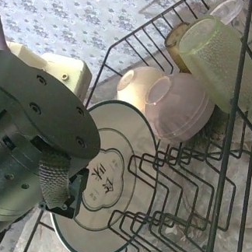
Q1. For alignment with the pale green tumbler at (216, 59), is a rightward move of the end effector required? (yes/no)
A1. yes

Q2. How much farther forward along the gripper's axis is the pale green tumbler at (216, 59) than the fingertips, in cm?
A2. Close to 27.9 cm.

